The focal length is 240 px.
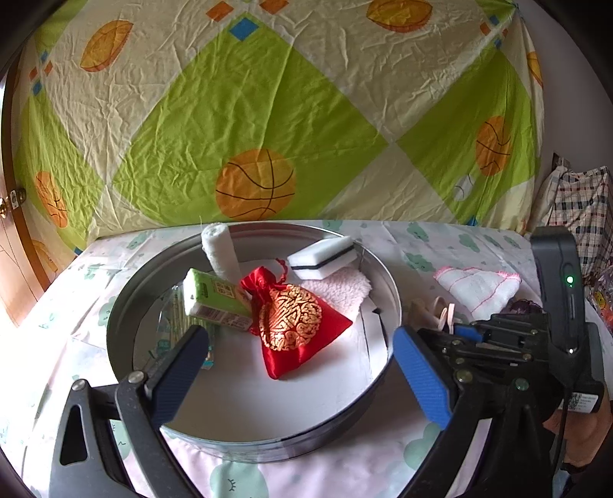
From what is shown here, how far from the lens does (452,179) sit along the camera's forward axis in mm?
419

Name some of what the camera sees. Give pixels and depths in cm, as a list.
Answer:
- round tin (122, 306): 18.0 cm

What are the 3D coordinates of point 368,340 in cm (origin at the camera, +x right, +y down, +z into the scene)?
(6.8, 7.8, 21.6)

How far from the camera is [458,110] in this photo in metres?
0.325

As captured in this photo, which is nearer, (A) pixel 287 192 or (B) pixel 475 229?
(A) pixel 287 192

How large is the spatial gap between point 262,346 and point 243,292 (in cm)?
6.9

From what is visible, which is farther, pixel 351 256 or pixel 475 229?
pixel 475 229

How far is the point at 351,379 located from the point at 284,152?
34.6 centimetres

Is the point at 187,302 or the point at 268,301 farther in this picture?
the point at 268,301

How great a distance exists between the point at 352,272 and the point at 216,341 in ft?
0.530

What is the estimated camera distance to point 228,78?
276mm

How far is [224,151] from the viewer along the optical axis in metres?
0.348

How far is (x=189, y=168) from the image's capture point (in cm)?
35.9

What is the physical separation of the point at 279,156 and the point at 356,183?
15.9cm

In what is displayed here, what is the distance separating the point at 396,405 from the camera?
16.0 centimetres

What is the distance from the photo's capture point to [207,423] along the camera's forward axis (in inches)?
5.61

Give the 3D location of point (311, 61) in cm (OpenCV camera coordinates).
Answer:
(1.9, -31.9, 27.1)

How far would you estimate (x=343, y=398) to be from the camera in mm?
166
